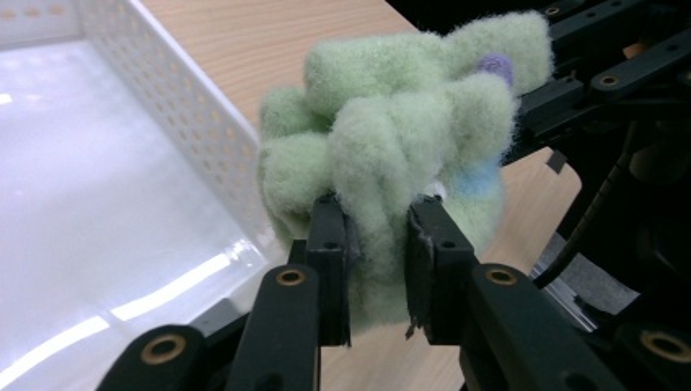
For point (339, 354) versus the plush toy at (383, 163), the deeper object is point (339, 354).
